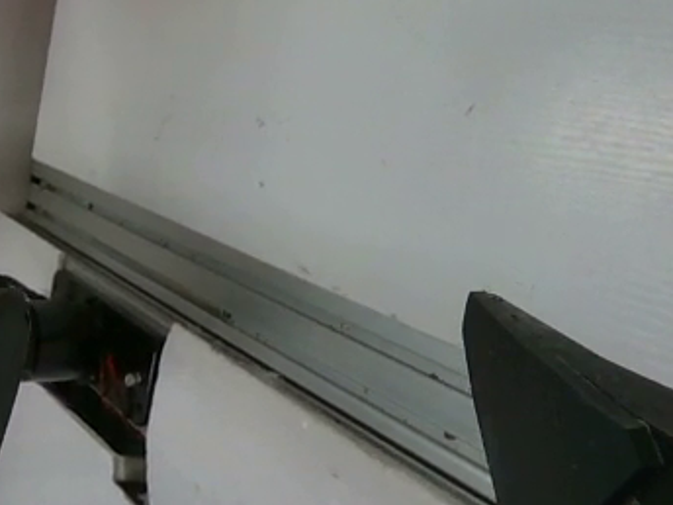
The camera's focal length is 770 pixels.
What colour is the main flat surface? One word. White
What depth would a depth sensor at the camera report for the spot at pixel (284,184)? around 45.6 cm
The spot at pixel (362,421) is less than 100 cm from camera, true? yes
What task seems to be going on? No clear task can be seen, as the gripper is just near a flat surface with a metal rail and isn't holding anything.
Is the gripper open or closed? The gripper looks open, with its dark fingers far apart.
